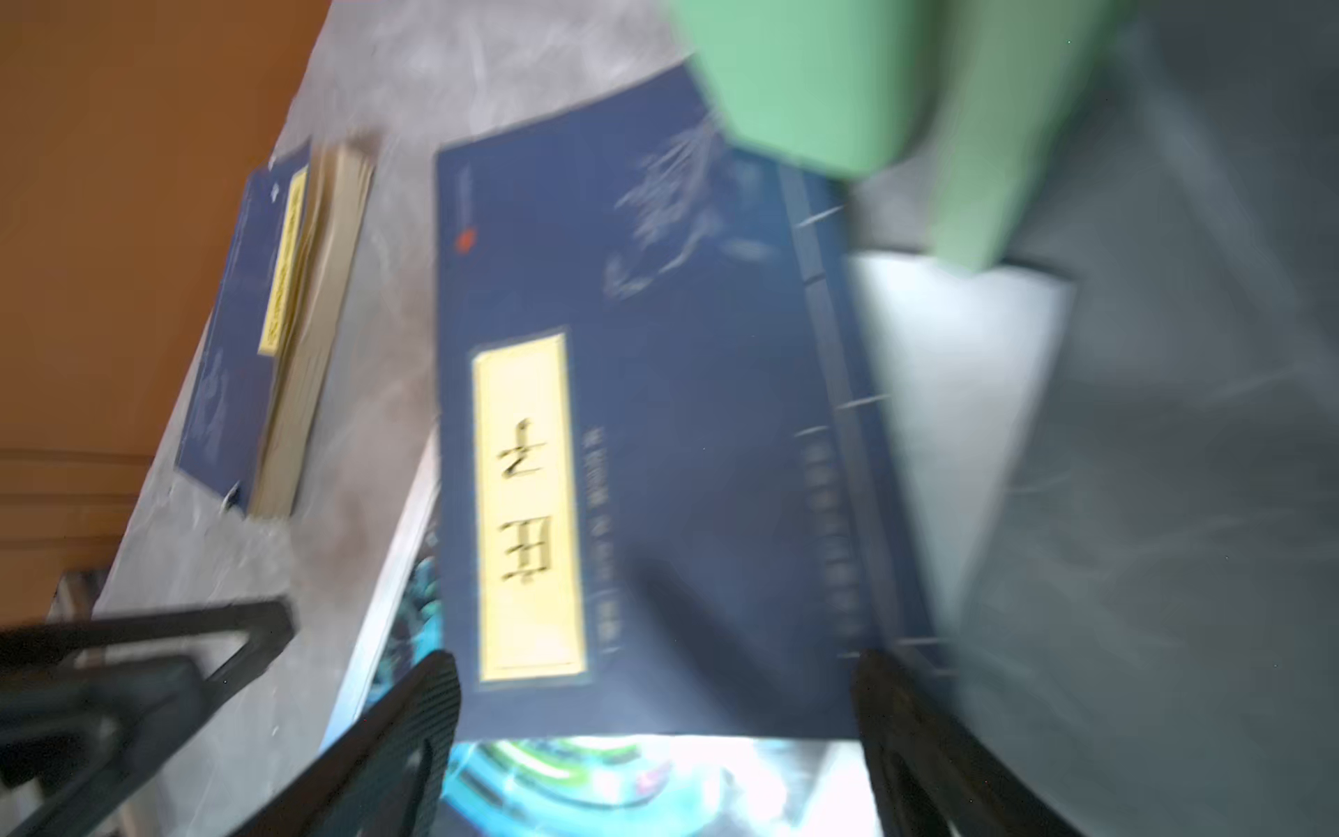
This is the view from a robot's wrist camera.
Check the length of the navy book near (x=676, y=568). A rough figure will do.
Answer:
about 0.18 metres
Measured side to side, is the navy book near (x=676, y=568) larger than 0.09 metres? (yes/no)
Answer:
yes
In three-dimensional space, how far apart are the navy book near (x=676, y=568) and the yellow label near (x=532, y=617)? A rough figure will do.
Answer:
about 0.04 metres
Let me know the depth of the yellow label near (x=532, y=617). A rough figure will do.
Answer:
about 0.13 metres
